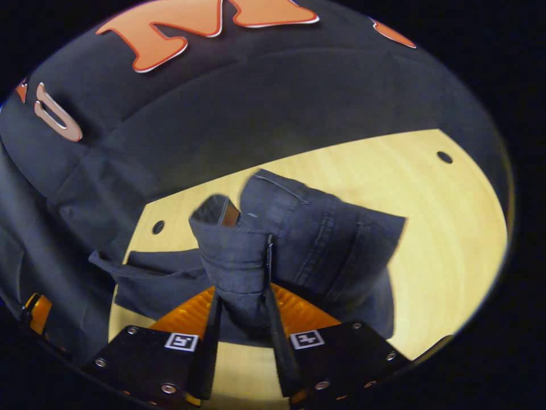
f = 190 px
Q: What distance is the spot at pixel (204, 106) from the camera at (centimeters)? No need to be exact.
A: 32 cm
Q: depth from camera for the spot at pixel (285, 310)
I need it in centimeters. No need to be exact.
A: 9 cm
Q: If you stretched a string from the spot at pixel (147, 250) straight to the spot at pixel (262, 105), how long would it be (centimeters)? No need to be exact.
A: 55 cm
Q: The spot at pixel (147, 250) or the spot at pixel (124, 113): which one is nearer the camera?
A: the spot at pixel (124, 113)
Q: Estimate depth: the spot at pixel (262, 105). I need it in centimeters. No need to be exact.
A: 34 cm
Q: Estimate the distance between the camera and the spot at pixel (366, 168). I need it in centimeters. No need to be exact.
A: 40 cm
Q: How far off is the spot at pixel (373, 143) from whoever took this picture (centimeters)? No need to be exact.
A: 45 cm
